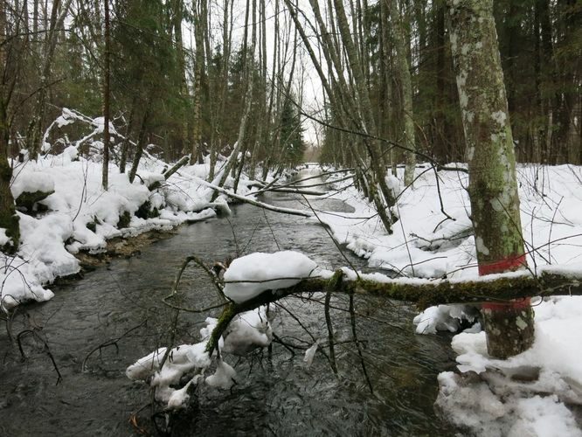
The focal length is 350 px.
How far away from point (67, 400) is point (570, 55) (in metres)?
14.1

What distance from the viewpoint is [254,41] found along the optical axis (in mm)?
15523

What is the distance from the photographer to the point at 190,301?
5008 millimetres

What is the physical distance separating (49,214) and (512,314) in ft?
25.8

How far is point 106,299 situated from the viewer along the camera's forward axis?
522cm

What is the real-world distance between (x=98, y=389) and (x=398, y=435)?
2572mm

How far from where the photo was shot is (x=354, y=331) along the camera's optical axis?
236 cm

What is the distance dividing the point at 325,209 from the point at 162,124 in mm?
8155

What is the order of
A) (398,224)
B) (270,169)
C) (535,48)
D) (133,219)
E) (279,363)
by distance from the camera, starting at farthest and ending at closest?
(270,169) > (535,48) > (133,219) > (398,224) > (279,363)

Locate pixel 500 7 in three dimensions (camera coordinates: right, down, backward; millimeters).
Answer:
(7603, -7666, -12656)

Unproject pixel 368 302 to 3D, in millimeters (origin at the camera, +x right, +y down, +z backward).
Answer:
(851, 928, -3834)

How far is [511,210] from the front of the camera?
7.78 feet

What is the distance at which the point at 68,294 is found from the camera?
5.44 meters

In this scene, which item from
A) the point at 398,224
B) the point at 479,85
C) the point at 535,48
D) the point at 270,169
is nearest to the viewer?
the point at 479,85

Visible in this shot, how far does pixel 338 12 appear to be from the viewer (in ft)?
25.2

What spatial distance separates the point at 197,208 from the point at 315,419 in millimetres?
11267

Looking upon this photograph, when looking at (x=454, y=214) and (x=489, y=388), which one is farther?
(x=454, y=214)

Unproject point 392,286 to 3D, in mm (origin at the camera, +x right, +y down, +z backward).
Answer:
(697, 464, -2385)

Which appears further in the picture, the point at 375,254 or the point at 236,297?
the point at 375,254

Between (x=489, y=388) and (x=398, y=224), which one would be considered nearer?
(x=489, y=388)

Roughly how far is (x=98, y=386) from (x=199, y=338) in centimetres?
108

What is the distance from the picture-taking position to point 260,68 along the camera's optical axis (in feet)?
53.1

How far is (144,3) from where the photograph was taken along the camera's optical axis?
9.59m
